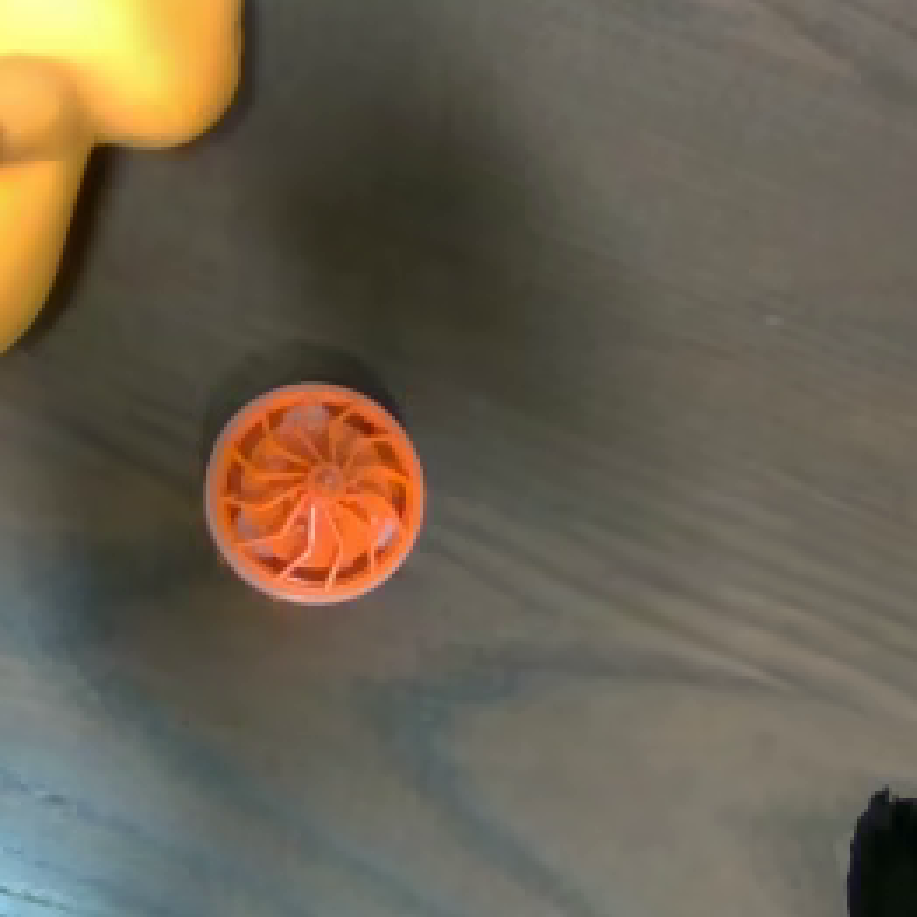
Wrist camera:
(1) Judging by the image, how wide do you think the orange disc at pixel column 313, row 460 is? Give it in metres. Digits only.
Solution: 0.050
